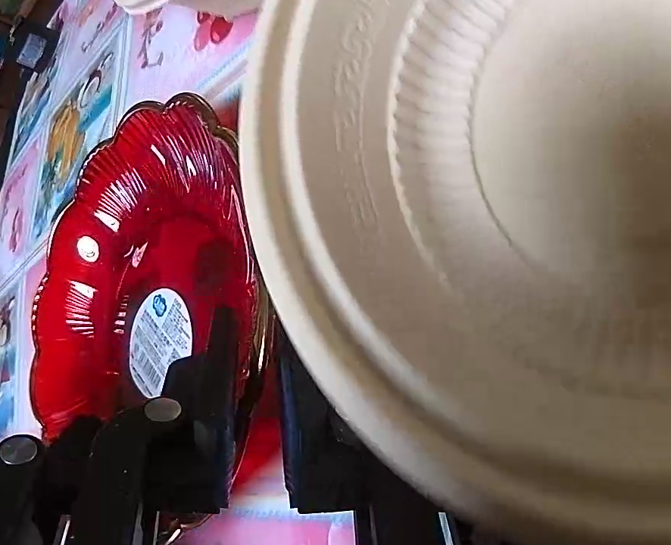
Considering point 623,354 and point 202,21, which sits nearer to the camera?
point 623,354

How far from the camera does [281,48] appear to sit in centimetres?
9.2

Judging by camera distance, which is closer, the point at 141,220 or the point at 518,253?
the point at 518,253

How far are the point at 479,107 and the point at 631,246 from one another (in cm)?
5.1

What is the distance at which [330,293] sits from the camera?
7.8 centimetres

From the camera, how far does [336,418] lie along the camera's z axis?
7.5 centimetres

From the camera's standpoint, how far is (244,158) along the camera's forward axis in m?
0.088

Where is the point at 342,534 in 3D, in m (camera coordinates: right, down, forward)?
(0.005, 0.069, 0.109)

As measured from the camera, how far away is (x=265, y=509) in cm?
12.5

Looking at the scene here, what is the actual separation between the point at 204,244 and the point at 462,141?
0.306 feet

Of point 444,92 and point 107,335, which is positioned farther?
point 107,335

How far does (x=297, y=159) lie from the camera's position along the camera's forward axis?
0.282 ft

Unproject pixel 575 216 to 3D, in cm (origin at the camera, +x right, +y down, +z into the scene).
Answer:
(5.2, -1.0, 9.1)

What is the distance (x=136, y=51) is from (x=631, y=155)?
0.272 metres

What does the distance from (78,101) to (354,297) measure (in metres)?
0.328

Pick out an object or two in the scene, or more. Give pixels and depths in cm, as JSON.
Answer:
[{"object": "ribbed cream bowl", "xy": [598, 138], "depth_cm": 8.9}]

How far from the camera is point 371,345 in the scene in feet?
0.237

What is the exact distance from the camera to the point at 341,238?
0.084 meters
